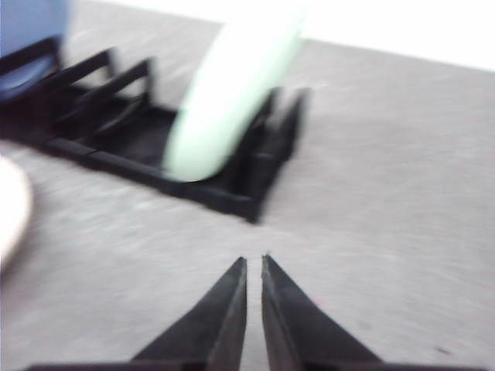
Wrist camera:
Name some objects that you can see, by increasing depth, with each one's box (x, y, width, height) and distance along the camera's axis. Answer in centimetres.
light green plate: [162, 2, 141, 180], 20.5 cm
black dish rack: [0, 39, 308, 184], 31.8 cm
blue plate: [0, 0, 68, 101], 35.6 cm

